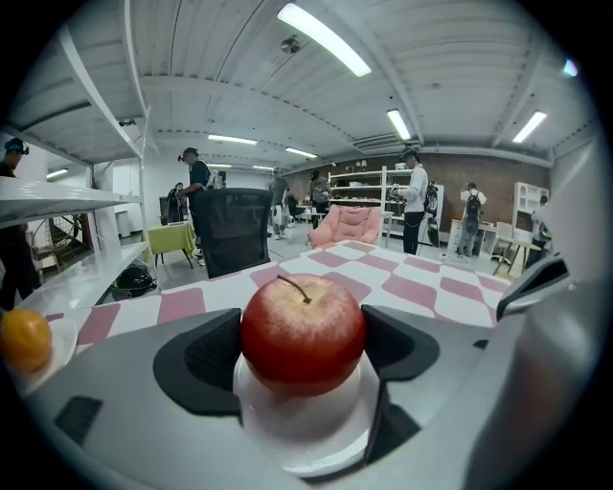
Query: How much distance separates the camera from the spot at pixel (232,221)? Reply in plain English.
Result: Roughly 0.87 meters from the viewpoint.
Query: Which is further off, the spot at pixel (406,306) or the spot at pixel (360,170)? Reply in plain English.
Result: Probably the spot at pixel (360,170).
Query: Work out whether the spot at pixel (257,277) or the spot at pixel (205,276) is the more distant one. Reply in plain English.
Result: The spot at pixel (205,276) lies farther out.
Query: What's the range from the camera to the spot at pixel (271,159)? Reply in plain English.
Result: About 5.13 meters from the camera.
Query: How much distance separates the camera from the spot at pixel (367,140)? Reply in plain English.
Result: The depth is 3.41 meters.
